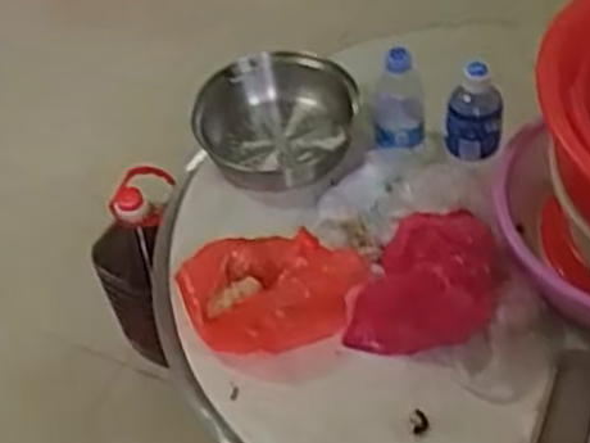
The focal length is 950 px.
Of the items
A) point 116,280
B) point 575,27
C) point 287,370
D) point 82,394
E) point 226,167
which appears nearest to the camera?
point 575,27

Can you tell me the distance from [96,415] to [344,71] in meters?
0.784

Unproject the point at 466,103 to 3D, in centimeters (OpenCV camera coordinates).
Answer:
(19.5, -13.4, 108.4)

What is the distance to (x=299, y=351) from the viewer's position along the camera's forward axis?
1045 millimetres

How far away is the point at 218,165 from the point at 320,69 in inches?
7.45

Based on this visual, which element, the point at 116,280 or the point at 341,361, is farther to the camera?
the point at 116,280

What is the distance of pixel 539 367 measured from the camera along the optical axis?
0.991 metres

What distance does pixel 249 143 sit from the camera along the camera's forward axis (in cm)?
133.8

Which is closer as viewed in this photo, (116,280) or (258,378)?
(258,378)

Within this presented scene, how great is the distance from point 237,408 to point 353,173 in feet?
1.014

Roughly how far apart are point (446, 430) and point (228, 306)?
28.8 centimetres

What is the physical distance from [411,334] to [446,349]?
4.2cm

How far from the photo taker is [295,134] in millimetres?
1320

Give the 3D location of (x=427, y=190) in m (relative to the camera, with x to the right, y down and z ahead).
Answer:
(0.157, -0.036, 1.122)

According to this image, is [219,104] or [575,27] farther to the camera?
[219,104]

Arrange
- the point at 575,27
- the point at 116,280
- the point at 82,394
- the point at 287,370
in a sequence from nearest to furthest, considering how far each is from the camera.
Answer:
the point at 575,27, the point at 287,370, the point at 116,280, the point at 82,394

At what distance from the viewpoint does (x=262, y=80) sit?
1320mm

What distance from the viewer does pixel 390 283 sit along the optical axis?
3.426ft

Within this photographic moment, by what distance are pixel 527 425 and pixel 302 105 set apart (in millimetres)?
558

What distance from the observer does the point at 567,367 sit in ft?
3.220

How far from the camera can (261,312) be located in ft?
3.439

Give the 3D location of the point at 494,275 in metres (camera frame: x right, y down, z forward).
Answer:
(0.204, 0.055, 0.969)

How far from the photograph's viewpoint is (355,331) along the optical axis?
3.496 feet
